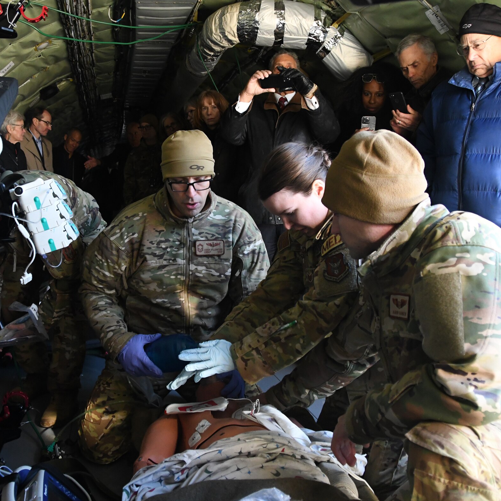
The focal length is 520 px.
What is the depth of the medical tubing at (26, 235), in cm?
183.9
